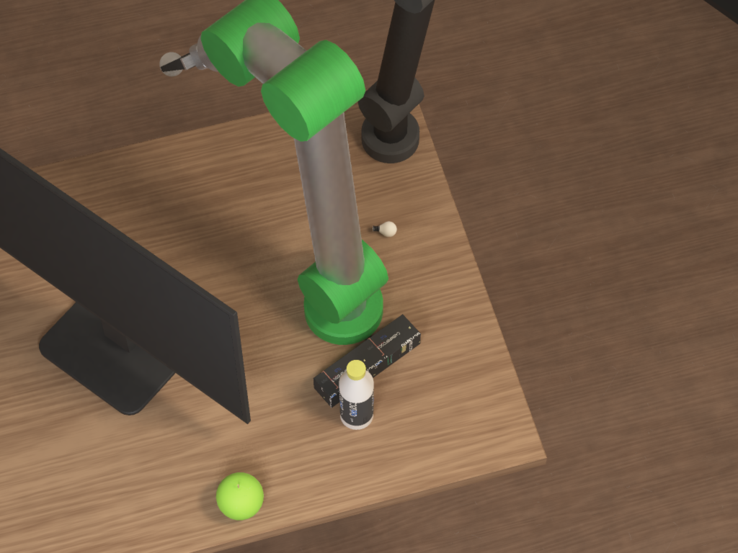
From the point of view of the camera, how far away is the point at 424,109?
4347 millimetres

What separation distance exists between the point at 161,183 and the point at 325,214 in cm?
53.5

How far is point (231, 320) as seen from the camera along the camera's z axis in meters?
2.753

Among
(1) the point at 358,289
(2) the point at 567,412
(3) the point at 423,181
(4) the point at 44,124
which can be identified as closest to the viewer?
(1) the point at 358,289

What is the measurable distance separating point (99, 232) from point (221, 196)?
56.0cm

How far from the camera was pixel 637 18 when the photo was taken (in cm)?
447.3

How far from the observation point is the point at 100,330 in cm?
323.3

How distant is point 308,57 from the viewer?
2.737 m

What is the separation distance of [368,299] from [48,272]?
21.06 inches

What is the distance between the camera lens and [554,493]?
388.5 centimetres

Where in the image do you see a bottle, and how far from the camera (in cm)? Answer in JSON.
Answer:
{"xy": [356, 396], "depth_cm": 304.7}

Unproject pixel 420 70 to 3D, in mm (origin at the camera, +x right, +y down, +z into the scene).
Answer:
(118, -473, 4399)

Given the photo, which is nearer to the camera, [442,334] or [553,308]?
[442,334]

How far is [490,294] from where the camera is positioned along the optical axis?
411.2 cm

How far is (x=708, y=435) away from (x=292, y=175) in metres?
1.123

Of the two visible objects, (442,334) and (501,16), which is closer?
(442,334)

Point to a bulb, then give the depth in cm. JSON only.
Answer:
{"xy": [386, 229], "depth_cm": 331.3}

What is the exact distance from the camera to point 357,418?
10.222ft

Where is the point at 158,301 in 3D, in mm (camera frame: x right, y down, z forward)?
(-317, 38, 2893)
